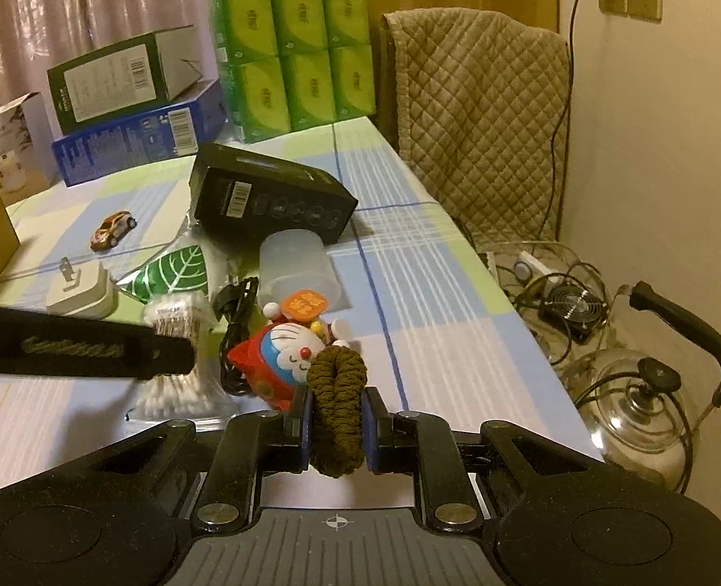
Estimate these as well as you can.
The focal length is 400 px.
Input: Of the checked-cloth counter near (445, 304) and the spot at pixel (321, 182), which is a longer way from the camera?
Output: The spot at pixel (321, 182).
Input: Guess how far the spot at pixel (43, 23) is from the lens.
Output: Approximately 98.0 centimeters.
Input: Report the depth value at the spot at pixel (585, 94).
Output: Approximately 68.9 centimeters.
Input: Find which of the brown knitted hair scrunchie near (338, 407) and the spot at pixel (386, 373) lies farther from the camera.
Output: The spot at pixel (386, 373).
